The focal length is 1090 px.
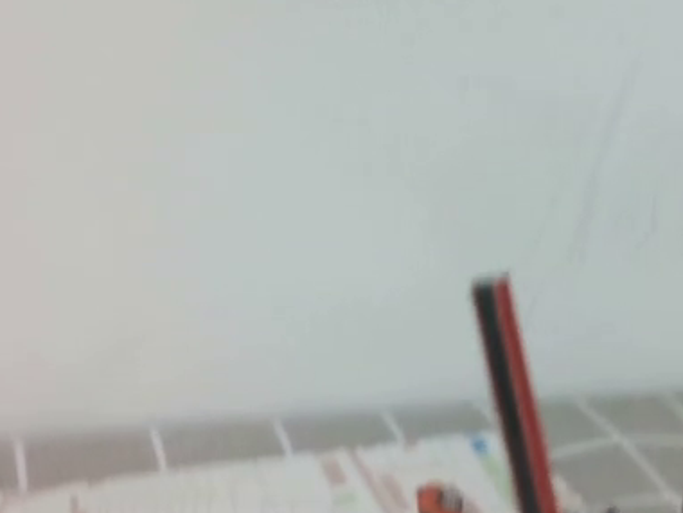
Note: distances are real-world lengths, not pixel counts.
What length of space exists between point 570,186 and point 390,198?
85mm

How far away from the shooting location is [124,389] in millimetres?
454

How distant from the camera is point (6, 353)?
43.4 centimetres

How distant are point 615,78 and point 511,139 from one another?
53mm

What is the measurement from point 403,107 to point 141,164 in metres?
0.106

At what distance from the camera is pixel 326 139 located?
435 millimetres

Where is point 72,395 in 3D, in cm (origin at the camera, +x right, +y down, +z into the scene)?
(-10.7, 5.5, 44.8)

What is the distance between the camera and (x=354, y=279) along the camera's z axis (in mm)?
466

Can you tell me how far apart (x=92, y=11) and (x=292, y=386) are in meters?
0.179

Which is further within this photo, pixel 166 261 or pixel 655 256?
pixel 655 256

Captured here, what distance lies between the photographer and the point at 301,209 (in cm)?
44.5

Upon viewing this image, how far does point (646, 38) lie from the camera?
0.456m

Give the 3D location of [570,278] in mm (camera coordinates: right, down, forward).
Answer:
(107, 10, 502)

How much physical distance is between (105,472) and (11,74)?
0.489 feet

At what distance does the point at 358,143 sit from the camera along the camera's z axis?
44.0 centimetres

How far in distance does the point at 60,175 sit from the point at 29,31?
54mm

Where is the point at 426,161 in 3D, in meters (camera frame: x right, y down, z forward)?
(0.036, -0.040, 0.452)

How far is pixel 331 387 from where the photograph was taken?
1.581 ft

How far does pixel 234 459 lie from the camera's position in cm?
43.4
